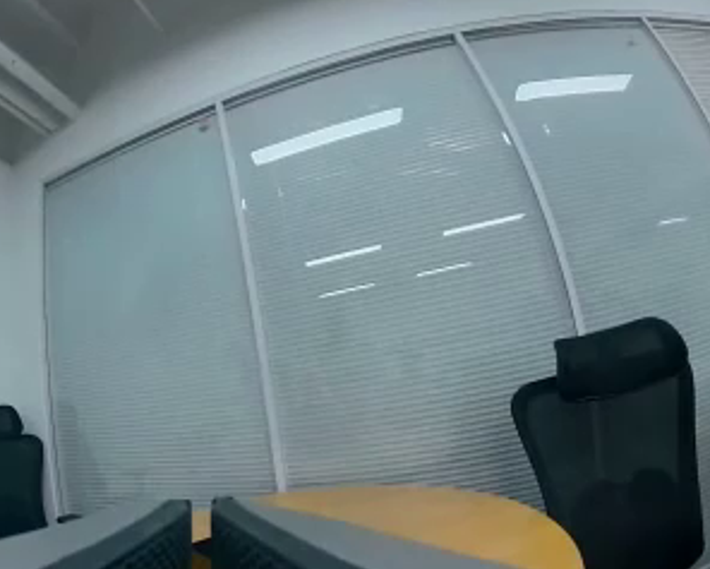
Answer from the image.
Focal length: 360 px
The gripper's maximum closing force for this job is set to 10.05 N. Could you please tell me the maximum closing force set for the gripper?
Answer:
The maximum closing force is set to 10.05 N.
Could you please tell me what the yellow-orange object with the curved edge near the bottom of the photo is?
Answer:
It is a table.
depth of point column 241, row 169
Answer:
1.41 m
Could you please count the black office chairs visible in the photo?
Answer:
There are two black office chairs.
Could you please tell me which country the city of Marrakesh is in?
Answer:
Morocco
point column 435, row 430 or point column 183, row 106 nearer to camera
Answer:
point column 435, row 430
whats closer to the camera point column 320, row 464 or the table @ column 456, row 536
Answer:
the table @ column 456, row 536
In the actual world, the table @ column 456, row 536 is how far from point column 320, row 464?
Answer:
0.59 m
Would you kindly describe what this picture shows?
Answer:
A tilted view of an office room shows black mesh chairs by a yellow-orange table, with gripper fingers at the bottom and a glass wall with closed blinds behind.
